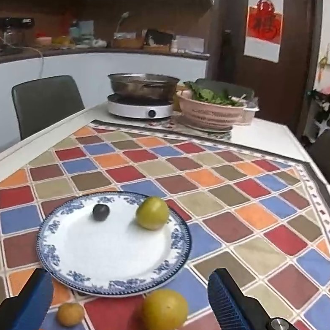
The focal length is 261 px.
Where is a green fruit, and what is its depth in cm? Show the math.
Location: (152, 213)
Edges: (152, 196), (152, 230)
Apparent size = 230 - 196 = 34 px
Actual size ≈ 4.9 cm
Depth = focal length · actual size / apparent size = 261 · 4.9 / 34 = 37.6 cm
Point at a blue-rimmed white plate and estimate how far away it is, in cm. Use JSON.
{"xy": [84, 282], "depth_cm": 29.3}
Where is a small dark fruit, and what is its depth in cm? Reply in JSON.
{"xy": [100, 211], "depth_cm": 39.7}
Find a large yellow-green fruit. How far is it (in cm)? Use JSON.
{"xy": [165, 310], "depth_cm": 23.1}
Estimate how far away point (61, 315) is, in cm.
24.4
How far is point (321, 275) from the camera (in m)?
0.31
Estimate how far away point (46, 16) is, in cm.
169.7
